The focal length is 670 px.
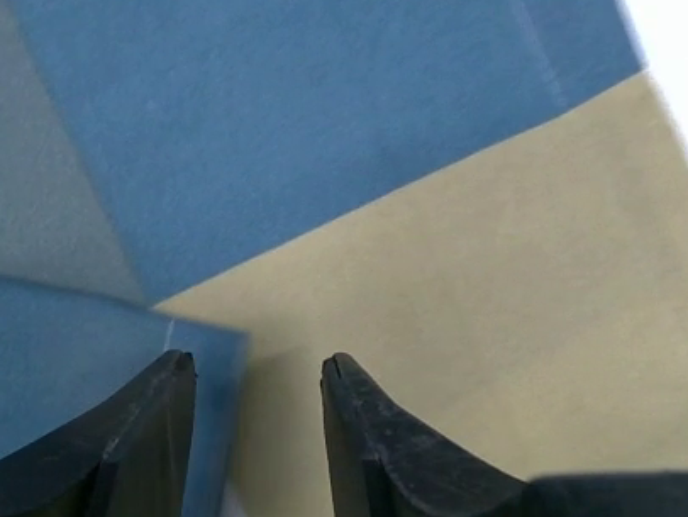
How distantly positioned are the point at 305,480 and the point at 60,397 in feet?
0.212

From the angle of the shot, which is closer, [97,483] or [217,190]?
[97,483]

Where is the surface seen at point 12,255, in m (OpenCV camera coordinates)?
(-0.084, -0.001, 0.160)

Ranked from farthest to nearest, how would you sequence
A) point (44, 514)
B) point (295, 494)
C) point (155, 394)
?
1. point (295, 494)
2. point (155, 394)
3. point (44, 514)

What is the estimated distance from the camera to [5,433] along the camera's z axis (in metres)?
0.154

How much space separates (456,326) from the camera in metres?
0.172

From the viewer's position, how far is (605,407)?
0.575ft

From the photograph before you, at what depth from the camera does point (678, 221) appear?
0.181 meters

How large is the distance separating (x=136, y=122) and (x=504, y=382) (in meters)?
0.115

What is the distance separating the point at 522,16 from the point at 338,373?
0.110m

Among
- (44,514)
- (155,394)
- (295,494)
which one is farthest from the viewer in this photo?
(295,494)

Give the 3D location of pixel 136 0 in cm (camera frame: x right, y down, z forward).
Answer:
(-5.4, -6.7, 17.0)

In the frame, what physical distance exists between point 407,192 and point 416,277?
2.2cm

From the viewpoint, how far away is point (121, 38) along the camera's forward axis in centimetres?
16.8

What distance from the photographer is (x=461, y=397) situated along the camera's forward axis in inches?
6.70

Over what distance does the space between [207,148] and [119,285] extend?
0.136 feet

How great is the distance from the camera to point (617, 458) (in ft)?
0.574

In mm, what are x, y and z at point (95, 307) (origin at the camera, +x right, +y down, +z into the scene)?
(-62, 12, 161)

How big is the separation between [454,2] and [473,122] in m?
0.032

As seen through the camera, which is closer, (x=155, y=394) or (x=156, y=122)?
(x=155, y=394)

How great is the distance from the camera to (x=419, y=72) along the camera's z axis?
6.97 inches

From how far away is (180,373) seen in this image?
0.480 feet

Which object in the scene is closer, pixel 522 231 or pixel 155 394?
pixel 155 394
